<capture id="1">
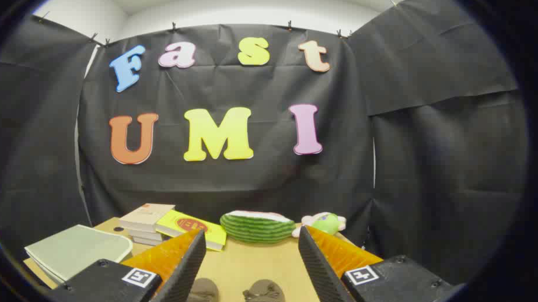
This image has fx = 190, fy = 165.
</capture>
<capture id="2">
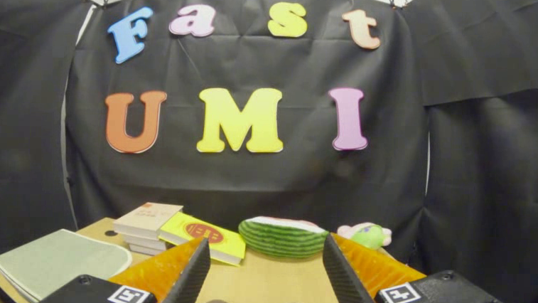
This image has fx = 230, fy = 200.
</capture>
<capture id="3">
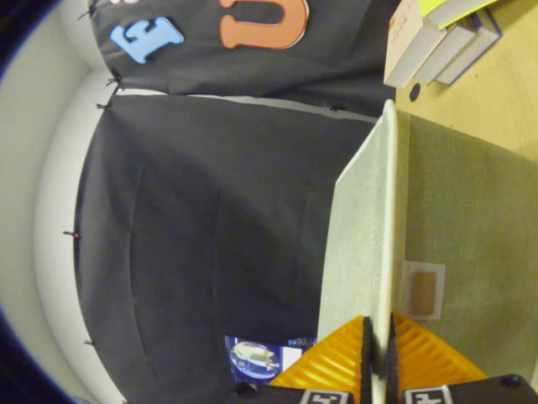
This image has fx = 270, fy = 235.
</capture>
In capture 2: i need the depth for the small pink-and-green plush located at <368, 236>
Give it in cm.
64 cm
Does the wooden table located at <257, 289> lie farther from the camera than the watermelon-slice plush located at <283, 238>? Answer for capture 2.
no
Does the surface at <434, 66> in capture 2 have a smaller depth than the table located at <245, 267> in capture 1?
no
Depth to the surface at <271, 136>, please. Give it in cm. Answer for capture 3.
111 cm
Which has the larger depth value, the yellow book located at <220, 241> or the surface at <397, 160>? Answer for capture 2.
the surface at <397, 160>
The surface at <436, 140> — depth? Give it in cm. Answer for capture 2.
95 cm
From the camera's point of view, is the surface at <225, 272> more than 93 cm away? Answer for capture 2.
no
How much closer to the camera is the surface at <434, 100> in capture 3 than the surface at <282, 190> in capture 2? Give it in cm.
53 cm
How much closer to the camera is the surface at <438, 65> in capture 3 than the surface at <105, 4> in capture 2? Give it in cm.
57 cm
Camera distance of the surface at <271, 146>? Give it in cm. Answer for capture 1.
105 cm
